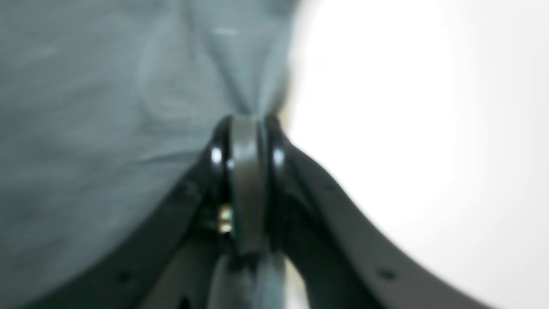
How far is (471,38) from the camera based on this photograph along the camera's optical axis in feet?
0.45

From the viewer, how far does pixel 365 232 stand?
6.9 cm

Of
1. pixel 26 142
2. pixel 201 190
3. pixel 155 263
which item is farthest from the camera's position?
pixel 26 142

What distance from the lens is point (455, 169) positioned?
0.439 ft

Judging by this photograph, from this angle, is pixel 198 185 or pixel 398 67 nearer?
pixel 198 185

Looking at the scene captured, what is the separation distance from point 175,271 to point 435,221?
0.11 meters

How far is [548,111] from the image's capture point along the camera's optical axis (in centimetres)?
13.6

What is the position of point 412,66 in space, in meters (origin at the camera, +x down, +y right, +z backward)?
(-0.036, 0.056, -0.136)

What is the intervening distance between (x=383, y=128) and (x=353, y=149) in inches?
0.60

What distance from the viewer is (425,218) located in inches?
5.20

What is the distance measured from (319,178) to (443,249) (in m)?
0.08

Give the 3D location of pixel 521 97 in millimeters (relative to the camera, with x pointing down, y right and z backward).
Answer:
(-23, 100, -136)

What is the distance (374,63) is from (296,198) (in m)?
0.08

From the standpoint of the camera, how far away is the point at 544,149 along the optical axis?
13.5 centimetres

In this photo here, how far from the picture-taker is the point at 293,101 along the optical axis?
12.5 cm

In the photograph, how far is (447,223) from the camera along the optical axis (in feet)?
0.43

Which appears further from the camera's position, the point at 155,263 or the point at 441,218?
the point at 441,218

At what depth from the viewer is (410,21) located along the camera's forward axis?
0.14 m

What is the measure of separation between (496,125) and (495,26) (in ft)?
0.13

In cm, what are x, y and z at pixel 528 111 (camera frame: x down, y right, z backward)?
(-1.7, 10.3, -13.6)

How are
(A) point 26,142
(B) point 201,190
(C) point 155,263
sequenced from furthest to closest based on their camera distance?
(A) point 26,142 → (B) point 201,190 → (C) point 155,263

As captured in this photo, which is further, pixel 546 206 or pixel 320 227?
pixel 546 206

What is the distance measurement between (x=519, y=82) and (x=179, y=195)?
0.14 metres
